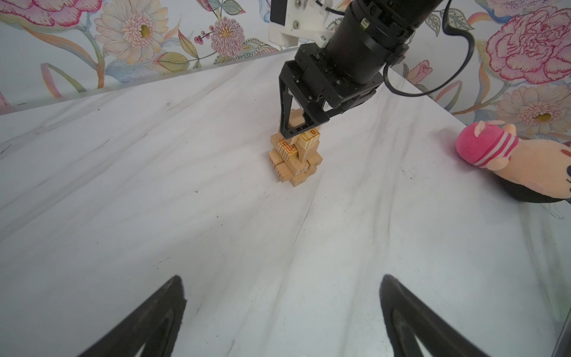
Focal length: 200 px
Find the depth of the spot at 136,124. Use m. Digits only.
0.363

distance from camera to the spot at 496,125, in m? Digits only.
0.387

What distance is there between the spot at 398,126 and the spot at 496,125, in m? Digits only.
0.165

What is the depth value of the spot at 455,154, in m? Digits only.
0.431

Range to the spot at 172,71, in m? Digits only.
0.483

